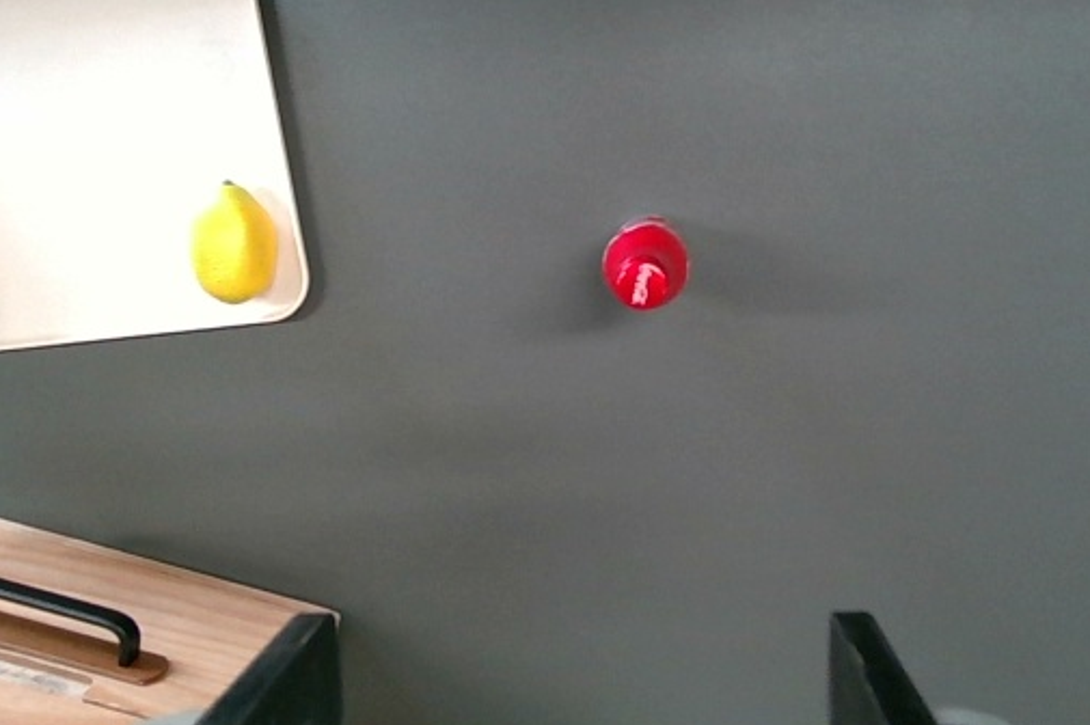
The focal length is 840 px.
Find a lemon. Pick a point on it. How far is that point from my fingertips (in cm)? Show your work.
Where the fingertips would meet: pixel (574, 628), depth ≈ 15.5 cm
Lemon: pixel (232, 244), depth ≈ 59.0 cm
Forward = object depth − fingertip depth = 59.0 − 15.5 = 43.5 cm
Right of the fingertips ≈ -27.2 cm
Down from the fingertips ≈ -12.3 cm
Distance = √(forward² + right² + down²) = √(43.5² + (-27.2)² + (-12.3)²) = 52.8 cm
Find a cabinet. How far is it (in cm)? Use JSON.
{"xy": [57, 635], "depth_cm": 57.8}
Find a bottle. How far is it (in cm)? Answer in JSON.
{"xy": [644, 268], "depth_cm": 49.4}
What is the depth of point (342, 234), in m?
0.622
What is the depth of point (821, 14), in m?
0.578
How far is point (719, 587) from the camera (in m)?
0.662
